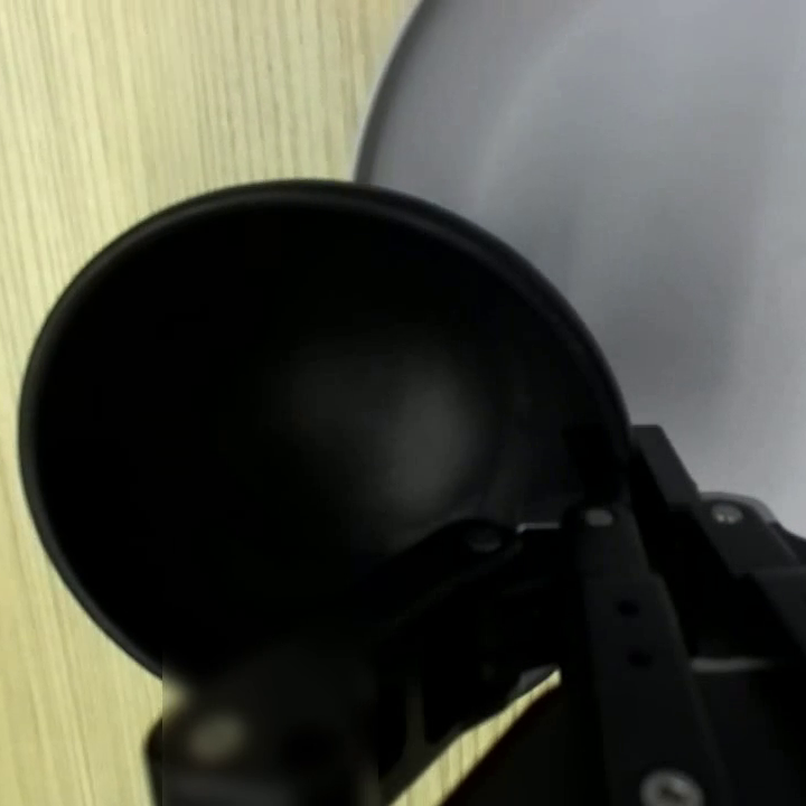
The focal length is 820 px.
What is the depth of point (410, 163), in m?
0.24
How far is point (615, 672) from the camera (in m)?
0.08
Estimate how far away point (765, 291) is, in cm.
23.5
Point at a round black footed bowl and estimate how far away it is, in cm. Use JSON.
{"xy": [318, 387], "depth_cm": 20.4}
